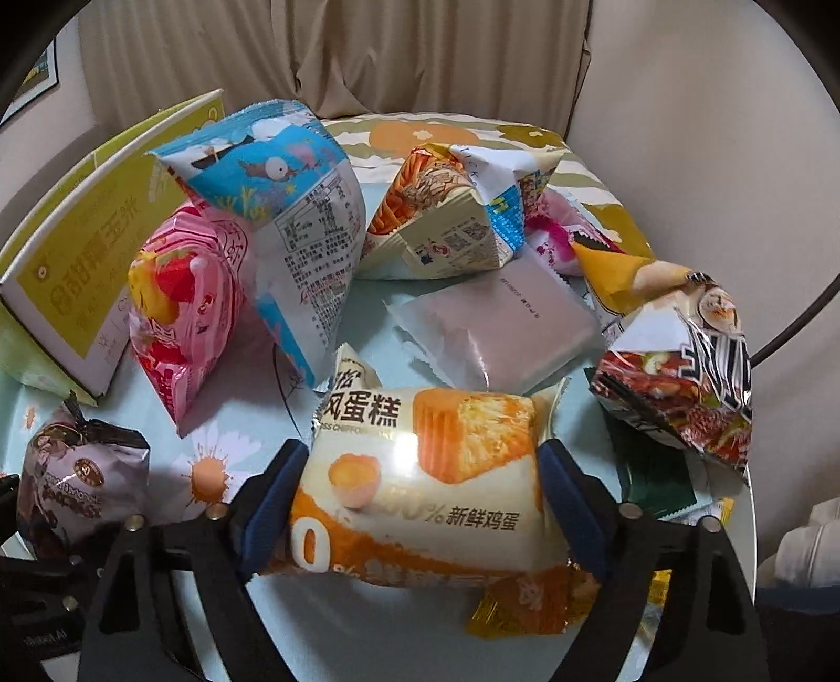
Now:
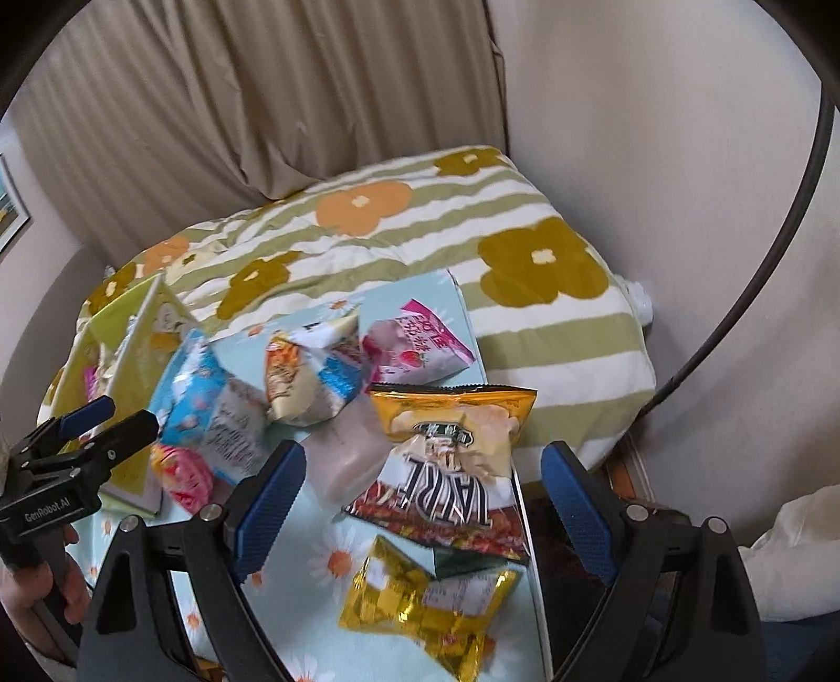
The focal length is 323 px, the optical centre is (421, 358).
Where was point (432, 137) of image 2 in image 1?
[496, 104]
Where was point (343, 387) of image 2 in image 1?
[512, 236]
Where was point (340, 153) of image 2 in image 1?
[400, 93]
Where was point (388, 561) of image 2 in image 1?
hidden
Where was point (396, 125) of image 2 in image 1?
[464, 83]
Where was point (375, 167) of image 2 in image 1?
[435, 115]
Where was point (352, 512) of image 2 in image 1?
[610, 386]
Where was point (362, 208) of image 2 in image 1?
[423, 140]
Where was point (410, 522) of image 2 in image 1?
[693, 401]
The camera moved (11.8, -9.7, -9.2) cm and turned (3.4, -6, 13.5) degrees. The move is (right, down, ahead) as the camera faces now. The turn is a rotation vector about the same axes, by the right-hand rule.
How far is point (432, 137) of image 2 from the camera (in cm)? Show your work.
In image 1: (496, 104)
Lens distortion: too large to triangulate
Estimated depth ≈ 112.0 cm
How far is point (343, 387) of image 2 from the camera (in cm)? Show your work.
In image 1: (512, 236)
Lens distortion: too large to triangulate
Estimated depth ≈ 25.9 cm
